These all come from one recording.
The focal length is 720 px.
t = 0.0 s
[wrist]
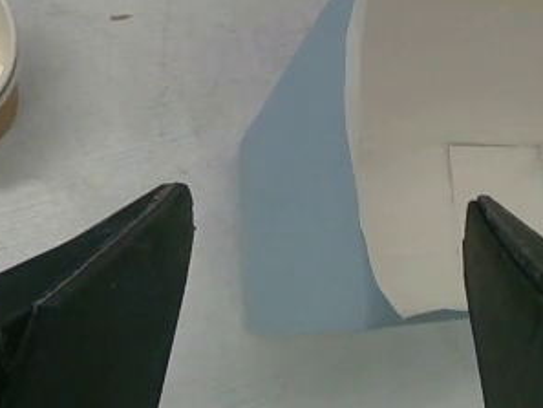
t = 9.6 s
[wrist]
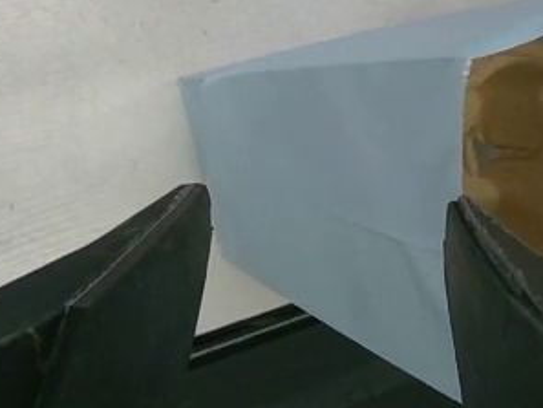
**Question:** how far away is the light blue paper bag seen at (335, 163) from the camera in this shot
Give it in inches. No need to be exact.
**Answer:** Approx. 10 inches

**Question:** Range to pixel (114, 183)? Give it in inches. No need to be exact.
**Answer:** Approx. 16 inches

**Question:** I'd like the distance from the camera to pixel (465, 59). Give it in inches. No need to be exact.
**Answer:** Approx. 7 inches

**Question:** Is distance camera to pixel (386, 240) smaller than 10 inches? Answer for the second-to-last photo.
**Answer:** No

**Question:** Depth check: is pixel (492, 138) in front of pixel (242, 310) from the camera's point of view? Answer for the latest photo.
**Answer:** Yes

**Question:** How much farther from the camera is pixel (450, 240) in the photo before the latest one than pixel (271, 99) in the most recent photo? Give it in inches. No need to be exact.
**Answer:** 7 inches

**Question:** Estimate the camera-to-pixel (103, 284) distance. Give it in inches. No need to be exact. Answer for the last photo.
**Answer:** Approx. 4 inches

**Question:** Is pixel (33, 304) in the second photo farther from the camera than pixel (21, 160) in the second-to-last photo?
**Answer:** No

